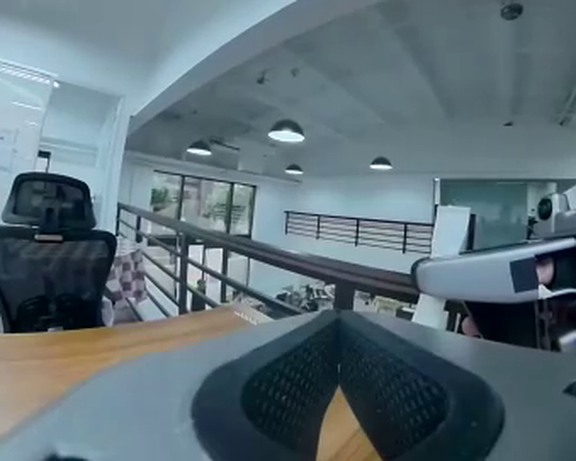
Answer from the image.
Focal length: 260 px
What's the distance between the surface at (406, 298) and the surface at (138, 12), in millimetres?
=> Best guess: 4333 millimetres.
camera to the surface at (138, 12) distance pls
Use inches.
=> Approximately 100.6 inches.
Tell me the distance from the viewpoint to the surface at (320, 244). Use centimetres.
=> I'd say 765.6 centimetres.
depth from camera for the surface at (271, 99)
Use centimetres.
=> I'd say 512.5 centimetres.
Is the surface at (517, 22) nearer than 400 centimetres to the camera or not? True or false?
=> True
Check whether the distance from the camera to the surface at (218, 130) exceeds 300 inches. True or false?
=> False
